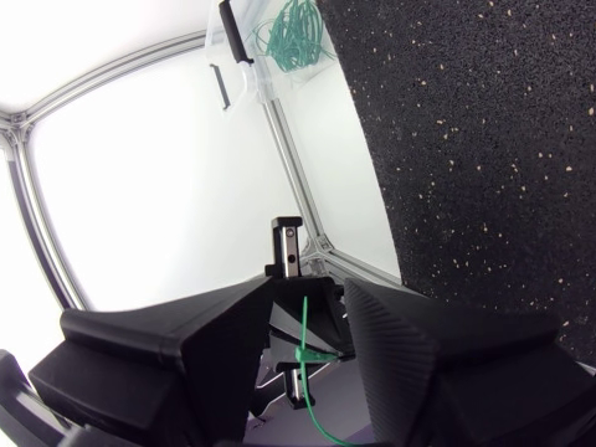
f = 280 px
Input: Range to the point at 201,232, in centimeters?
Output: 74.6 cm.
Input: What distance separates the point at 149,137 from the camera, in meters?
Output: 0.651 m.
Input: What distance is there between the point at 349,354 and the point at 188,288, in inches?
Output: 28.3 in.
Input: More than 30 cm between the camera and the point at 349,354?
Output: Nope.
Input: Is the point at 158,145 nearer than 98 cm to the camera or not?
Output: Yep.
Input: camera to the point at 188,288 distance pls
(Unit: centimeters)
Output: 75.3 cm.
